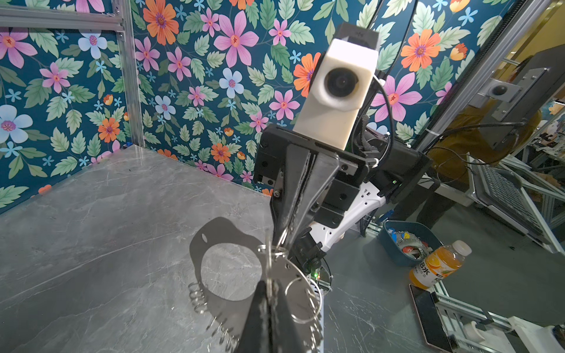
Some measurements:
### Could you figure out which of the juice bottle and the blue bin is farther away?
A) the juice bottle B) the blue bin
B

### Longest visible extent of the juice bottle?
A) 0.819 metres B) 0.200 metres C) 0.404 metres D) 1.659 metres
B

